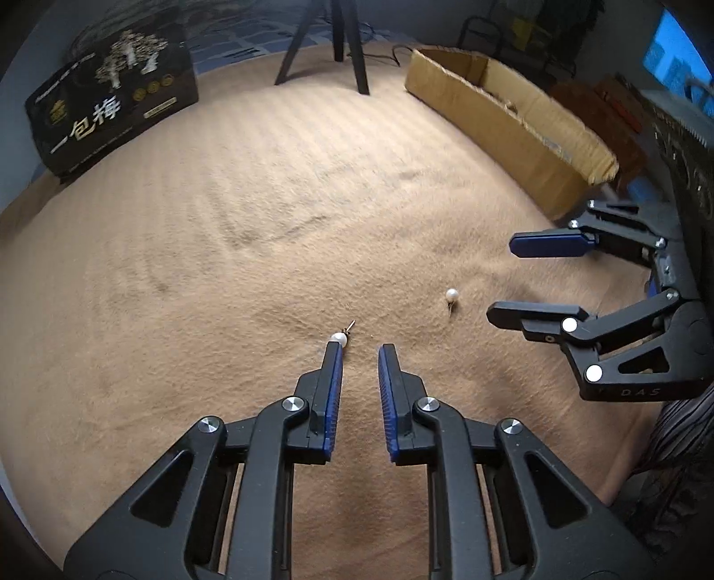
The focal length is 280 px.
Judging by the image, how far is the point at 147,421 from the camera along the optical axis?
0.377 ft

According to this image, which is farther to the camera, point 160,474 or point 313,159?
point 313,159

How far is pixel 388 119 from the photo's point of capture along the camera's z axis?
0.842ft

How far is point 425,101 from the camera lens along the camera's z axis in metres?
0.281

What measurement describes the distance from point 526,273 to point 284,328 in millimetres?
181

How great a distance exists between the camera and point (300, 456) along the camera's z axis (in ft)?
0.214

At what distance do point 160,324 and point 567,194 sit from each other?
335 millimetres

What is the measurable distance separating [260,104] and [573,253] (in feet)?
1.104

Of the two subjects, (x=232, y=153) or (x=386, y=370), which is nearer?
(x=386, y=370)

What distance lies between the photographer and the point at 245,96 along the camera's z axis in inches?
10.56

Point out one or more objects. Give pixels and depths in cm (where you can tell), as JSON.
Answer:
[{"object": "black printed bag", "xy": [107, 112]}, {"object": "blanket", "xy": [223, 246], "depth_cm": 17.2}]

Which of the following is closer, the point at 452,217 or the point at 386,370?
the point at 386,370

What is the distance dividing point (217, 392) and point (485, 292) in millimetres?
181

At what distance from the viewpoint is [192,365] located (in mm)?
136

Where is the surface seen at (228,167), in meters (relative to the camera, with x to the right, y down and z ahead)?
(-0.112, -0.099, 0.205)

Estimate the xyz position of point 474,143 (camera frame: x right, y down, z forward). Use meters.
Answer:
(0.127, -0.151, 0.254)

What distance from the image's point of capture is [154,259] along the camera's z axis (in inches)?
6.38

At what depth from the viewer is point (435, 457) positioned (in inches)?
2.37
